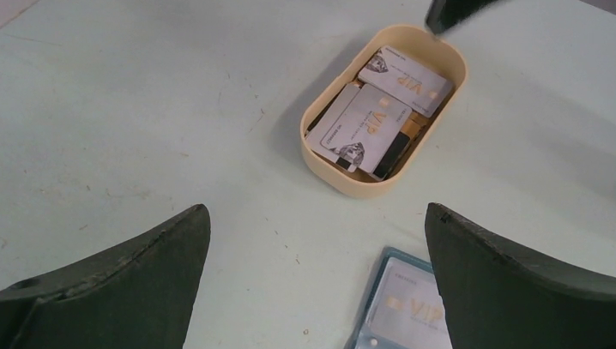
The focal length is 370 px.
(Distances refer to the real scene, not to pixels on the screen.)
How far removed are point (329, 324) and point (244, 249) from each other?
95 mm

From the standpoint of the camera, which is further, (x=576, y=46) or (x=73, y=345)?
(x=576, y=46)

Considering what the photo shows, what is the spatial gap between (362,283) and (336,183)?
8.8 cm

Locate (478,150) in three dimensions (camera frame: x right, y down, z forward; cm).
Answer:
(17.4, -2.5, 36.9)

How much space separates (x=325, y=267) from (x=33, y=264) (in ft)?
0.801

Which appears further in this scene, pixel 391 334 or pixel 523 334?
pixel 391 334

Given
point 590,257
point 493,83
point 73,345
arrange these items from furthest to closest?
1. point 493,83
2. point 590,257
3. point 73,345

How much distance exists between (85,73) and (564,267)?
1.474ft

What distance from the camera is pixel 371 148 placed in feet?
1.111

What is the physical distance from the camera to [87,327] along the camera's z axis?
0.239ft

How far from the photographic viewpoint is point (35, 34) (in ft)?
1.361

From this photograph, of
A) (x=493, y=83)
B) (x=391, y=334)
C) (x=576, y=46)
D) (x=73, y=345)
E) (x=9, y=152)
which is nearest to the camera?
(x=73, y=345)

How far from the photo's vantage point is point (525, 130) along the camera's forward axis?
380mm

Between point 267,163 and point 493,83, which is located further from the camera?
point 493,83

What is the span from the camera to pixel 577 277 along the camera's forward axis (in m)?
0.073

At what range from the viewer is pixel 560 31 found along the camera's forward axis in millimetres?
439

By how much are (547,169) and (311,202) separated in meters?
0.242

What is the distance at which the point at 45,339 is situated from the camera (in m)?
0.062

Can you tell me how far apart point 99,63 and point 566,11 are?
56.7cm

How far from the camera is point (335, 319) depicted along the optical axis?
0.302 m

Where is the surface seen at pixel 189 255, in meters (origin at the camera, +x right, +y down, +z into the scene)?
(-0.040, 0.027, 0.126)

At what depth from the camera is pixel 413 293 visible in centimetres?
29.8

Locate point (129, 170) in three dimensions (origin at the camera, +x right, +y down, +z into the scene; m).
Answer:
(-0.168, -0.004, 0.351)
